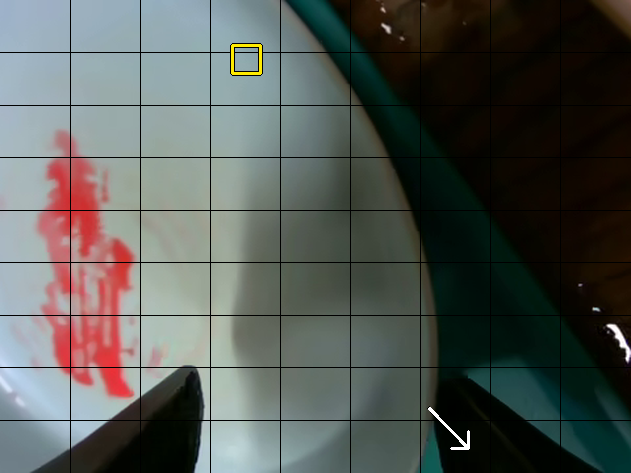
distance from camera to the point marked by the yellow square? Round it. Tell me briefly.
Maybe 9 centimetres.
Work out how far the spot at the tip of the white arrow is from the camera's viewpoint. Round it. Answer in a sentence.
It's roughly 8 centimetres from the lens.
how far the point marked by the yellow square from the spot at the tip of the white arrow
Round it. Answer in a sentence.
It comes to 9 centimetres.
